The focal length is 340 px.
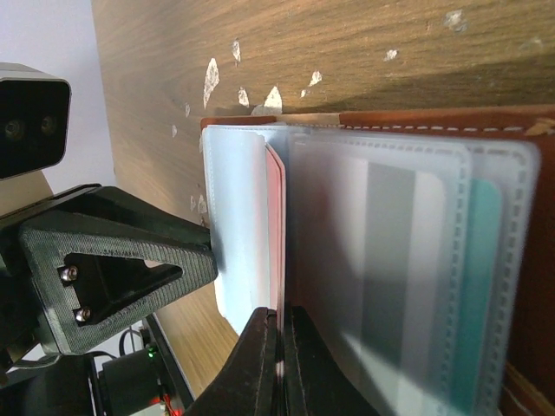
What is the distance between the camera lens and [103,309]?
161 mm

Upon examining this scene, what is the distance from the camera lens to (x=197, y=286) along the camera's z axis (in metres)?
0.157

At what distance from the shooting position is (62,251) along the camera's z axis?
14.0 centimetres

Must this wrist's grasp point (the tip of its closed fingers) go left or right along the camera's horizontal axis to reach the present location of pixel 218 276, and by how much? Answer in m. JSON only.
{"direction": "left", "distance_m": 0.029}

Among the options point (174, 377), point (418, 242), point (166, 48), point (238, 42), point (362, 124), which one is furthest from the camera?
point (174, 377)

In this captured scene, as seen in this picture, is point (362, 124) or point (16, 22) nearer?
point (362, 124)

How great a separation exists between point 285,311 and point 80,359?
0.370 metres

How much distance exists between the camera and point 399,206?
0.064m

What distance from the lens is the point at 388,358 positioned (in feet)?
0.239

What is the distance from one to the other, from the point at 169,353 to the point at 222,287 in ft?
0.878

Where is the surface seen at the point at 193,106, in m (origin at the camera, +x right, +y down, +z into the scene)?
(-0.048, -0.058, 0.190)

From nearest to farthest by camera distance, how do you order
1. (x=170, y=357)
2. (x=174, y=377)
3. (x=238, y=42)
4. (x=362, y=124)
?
(x=362, y=124)
(x=238, y=42)
(x=174, y=377)
(x=170, y=357)

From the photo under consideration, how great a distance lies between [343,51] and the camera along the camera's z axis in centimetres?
9.0

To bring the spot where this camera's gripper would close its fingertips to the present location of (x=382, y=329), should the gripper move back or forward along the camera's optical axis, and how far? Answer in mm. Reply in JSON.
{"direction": "back", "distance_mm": 22}

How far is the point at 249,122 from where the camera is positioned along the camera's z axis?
0.133m

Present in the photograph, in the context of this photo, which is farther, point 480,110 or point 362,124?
point 362,124

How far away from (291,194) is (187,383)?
30.5 centimetres

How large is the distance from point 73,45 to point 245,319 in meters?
0.537

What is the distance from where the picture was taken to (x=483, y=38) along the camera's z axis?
6.1cm

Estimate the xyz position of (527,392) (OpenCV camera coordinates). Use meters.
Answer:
(0.042, 0.031, 0.057)

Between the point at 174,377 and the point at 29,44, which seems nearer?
the point at 174,377

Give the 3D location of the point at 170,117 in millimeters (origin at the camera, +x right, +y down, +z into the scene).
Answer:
(-75, -63, 233)

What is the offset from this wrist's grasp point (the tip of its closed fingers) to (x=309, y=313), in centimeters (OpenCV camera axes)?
(0.9, -0.2, 0.6)

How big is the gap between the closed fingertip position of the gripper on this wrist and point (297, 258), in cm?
2.0

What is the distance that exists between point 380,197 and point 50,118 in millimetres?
163

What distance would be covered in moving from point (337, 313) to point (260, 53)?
0.094 meters

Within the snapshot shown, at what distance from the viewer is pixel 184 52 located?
0.189 metres
